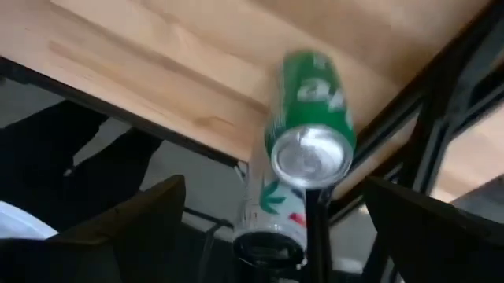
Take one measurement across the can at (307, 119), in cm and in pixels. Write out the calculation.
Physical size: about 6.3 cm
Edge pixels: (266, 130), (348, 110)
Size in the image = sqrt((348 - 266)^2 + (130 - 110)^2) = 84 px
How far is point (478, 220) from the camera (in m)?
0.068
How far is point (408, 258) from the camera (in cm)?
8.1
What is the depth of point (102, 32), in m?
0.262
